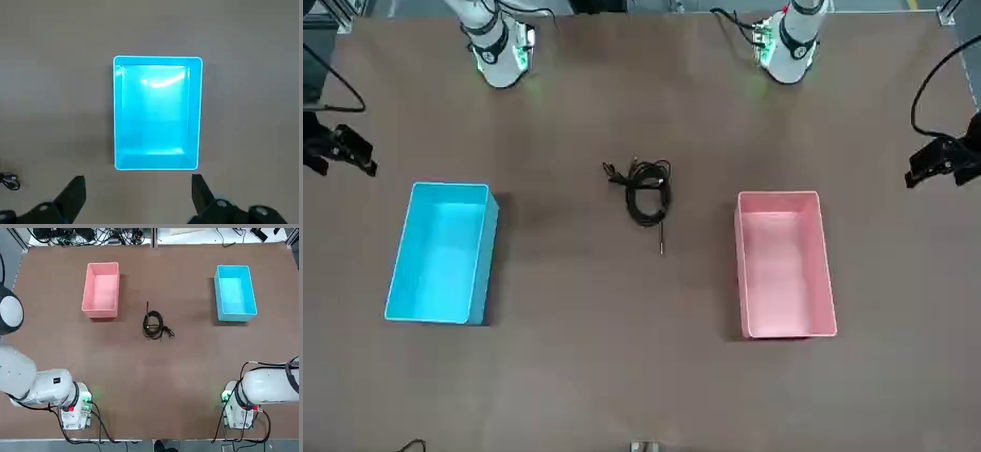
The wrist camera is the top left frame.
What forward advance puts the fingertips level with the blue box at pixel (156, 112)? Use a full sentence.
Counting only the direction the gripper points, the blue box at pixel (156, 112) is ahead of the jaw tips by 0.447 metres.
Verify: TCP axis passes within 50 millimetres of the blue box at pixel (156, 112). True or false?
true
